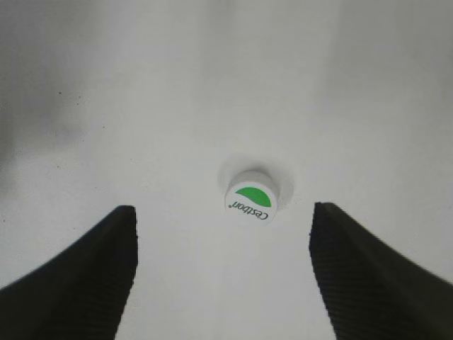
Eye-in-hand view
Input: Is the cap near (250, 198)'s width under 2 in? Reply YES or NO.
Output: YES
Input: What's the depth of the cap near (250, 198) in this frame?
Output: about 18.8 cm
